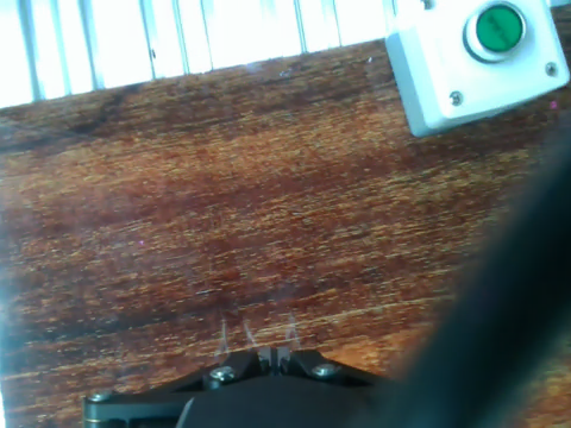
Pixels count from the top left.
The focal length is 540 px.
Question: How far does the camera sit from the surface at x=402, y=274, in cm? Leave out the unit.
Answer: 35.4

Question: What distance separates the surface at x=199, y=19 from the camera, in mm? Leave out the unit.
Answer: 355

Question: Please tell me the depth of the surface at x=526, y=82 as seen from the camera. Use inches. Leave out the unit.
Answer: 11.1

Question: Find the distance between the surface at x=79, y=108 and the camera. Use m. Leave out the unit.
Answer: 0.354

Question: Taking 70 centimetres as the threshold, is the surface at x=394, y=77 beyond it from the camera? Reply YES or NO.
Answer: NO

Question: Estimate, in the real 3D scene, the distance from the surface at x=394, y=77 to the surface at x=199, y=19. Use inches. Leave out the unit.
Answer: 5.3

